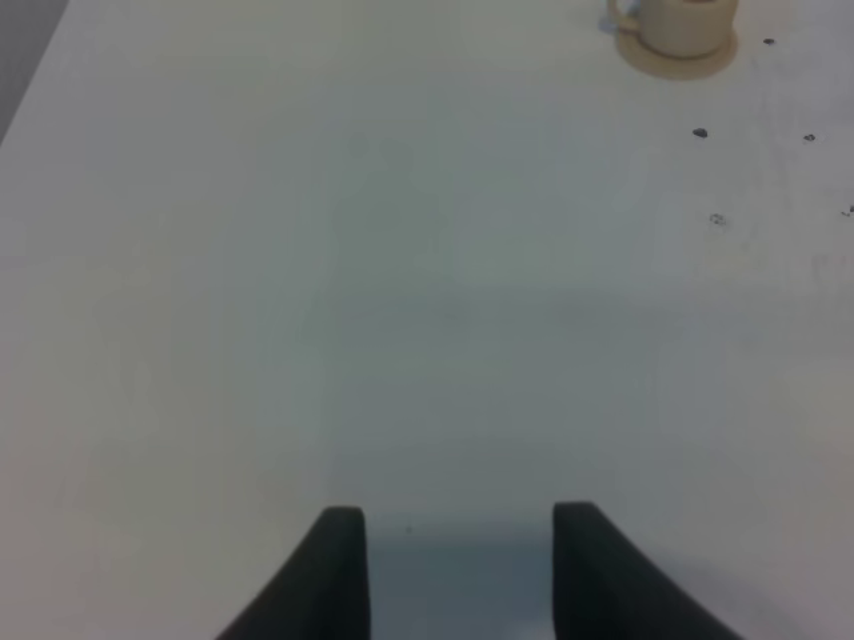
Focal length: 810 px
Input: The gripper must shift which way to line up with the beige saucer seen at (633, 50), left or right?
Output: right
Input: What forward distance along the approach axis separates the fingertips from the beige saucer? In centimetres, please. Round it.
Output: 42
